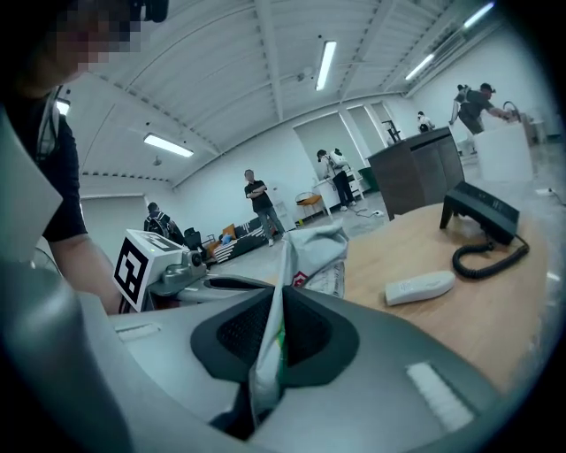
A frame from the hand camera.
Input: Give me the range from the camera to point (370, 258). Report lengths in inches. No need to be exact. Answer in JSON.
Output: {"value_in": 13}
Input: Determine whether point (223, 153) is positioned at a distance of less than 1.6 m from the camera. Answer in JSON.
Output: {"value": false}
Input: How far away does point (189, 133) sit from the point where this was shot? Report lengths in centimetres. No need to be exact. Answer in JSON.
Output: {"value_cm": 203}
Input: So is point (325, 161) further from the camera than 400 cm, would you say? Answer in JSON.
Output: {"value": false}
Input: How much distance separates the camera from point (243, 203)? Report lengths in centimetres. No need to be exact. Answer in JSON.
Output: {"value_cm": 358}
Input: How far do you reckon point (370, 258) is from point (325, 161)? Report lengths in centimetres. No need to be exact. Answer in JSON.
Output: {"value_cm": 284}
